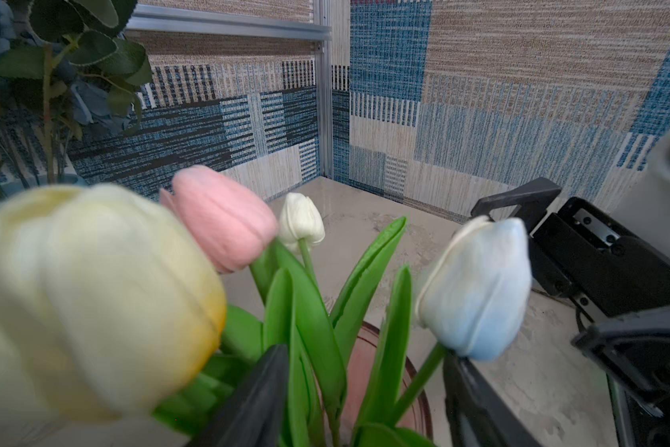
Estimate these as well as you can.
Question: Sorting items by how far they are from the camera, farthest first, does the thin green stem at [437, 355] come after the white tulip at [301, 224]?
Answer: Yes

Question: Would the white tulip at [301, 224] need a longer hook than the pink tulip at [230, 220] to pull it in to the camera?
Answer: Yes

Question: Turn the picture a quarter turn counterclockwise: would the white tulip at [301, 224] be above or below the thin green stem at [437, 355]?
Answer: Below

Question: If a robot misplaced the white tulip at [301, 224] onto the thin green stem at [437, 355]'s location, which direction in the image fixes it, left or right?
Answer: Left

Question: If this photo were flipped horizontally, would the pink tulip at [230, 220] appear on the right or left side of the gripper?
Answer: Right

